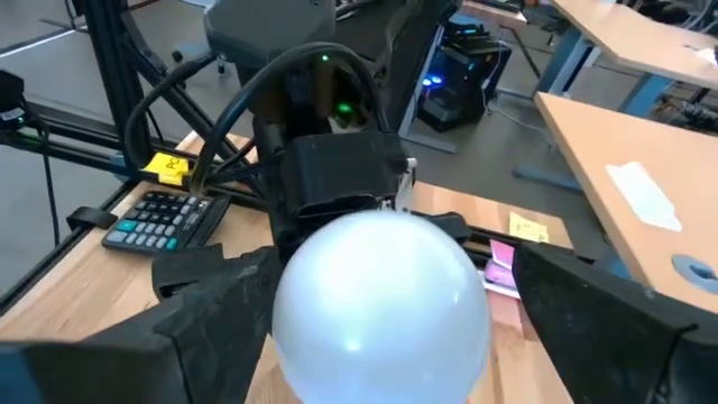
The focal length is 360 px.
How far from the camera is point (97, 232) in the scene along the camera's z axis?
0.503m

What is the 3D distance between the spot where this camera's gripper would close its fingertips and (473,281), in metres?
0.024

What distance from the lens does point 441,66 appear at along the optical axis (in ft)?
7.673

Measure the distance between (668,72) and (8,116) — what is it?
223.5 cm

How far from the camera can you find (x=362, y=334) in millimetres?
92

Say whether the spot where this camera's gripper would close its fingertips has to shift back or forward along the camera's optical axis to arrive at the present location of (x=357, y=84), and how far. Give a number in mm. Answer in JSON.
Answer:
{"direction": "forward", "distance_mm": 106}

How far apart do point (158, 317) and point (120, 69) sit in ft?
1.721

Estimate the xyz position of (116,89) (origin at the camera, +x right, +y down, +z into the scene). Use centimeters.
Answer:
(-32.8, -15.8, 48.5)

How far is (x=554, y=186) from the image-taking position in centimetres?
218.2

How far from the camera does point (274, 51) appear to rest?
0.186m

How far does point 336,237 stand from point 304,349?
0.105ft

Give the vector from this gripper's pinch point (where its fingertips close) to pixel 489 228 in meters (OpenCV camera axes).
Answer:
(0.235, 0.024, 0.568)

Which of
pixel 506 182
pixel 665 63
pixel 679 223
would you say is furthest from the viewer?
pixel 506 182

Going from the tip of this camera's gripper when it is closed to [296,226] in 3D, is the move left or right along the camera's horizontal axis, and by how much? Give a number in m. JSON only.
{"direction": "left", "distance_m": 0.043}

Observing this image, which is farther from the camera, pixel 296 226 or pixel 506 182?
pixel 506 182

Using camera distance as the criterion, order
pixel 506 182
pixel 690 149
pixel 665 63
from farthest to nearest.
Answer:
pixel 506 182 → pixel 665 63 → pixel 690 149

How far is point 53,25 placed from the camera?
2403mm

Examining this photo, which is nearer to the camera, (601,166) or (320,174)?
(320,174)

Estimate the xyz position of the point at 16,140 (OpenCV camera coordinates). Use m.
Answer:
(-0.548, -0.104, 0.575)

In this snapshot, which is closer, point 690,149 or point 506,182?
point 690,149

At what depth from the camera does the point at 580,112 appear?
1.078 m

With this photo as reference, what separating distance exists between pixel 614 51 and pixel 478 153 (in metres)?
0.855

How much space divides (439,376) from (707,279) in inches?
30.21

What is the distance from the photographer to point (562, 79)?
2.688 meters

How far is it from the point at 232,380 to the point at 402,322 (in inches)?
1.68

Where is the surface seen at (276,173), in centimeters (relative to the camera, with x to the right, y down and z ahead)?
(-4.4, -1.7, 19.5)

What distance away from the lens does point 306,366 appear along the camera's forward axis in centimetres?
9.6
